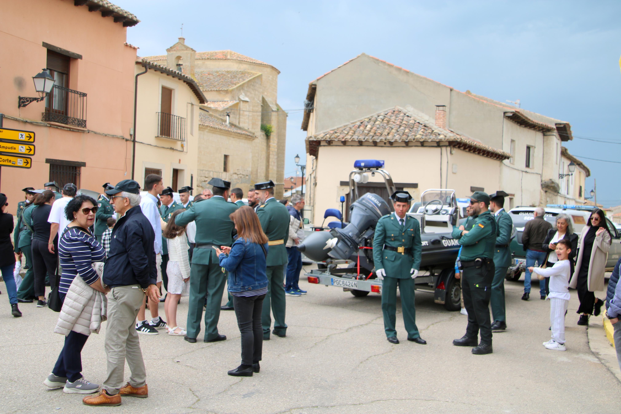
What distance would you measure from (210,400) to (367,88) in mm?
21301

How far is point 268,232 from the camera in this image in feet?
20.4

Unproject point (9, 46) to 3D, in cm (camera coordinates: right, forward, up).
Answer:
(-808, 1319, 429)

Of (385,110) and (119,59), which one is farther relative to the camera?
(385,110)

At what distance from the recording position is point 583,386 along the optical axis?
15.8ft

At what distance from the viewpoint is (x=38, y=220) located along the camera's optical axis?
7520mm

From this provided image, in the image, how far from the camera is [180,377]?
465 cm

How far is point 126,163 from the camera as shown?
1781cm

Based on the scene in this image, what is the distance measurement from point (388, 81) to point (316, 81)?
348cm

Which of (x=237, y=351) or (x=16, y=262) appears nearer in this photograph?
(x=237, y=351)

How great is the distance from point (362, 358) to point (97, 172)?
13.7m

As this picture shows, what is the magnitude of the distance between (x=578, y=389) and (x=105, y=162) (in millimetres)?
15752

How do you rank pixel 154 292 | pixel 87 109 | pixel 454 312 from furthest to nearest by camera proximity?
1. pixel 87 109
2. pixel 454 312
3. pixel 154 292

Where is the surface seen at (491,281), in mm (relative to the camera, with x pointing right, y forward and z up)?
(2251, 6117, -925)

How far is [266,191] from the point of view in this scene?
20.7ft

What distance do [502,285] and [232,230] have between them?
13.1 feet

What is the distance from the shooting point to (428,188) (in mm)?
19188

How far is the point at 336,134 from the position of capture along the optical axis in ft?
64.5

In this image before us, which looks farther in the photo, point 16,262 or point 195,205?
point 16,262

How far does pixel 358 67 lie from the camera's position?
23.7 metres

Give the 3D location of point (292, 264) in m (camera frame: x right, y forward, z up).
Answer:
(-0.35, 9.64, -1.13)

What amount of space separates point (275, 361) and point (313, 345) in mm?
810

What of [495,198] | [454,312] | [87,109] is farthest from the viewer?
[87,109]
